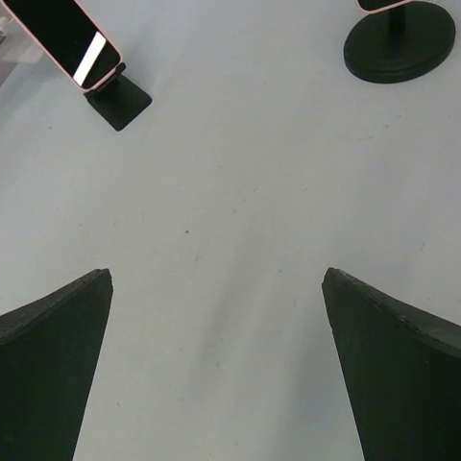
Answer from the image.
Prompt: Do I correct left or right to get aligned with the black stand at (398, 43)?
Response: Right.

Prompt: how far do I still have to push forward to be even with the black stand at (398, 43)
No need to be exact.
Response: About 33 centimetres.

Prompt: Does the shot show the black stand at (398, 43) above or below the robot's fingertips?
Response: Above.

